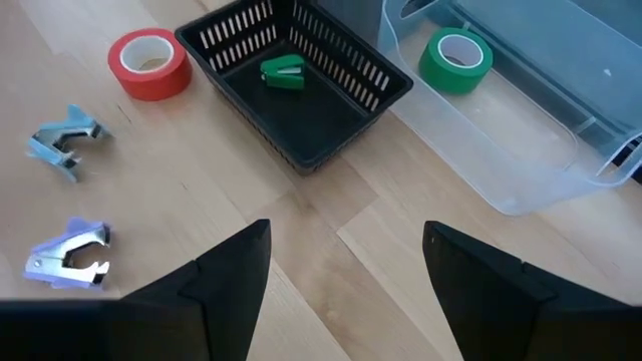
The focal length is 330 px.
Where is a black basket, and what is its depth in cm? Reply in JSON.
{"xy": [308, 120], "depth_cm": 28.7}
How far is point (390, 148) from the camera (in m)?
0.282
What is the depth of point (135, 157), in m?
0.260
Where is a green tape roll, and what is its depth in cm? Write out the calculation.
Pixel: (455, 63)
Edges: (426, 47), (483, 75)
Apparent size = √((483 − 426)² + (75 − 47)²) = 64 px
True size ≈ 5.8 cm
Depth = focal length × true size ÷ apparent size = 330 × 5.8 ÷ 64 = 29.9 cm
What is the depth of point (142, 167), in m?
0.257
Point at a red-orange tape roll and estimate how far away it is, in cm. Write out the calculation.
Pixel: (147, 60)
Edges: (133, 31), (166, 97)
Apparent size = √((166 − 133)² + (97 − 31)²) = 74 px
True size ≈ 6.6 cm
Depth = focal length × true size ÷ apparent size = 330 × 6.6 ÷ 74 = 29.4 cm
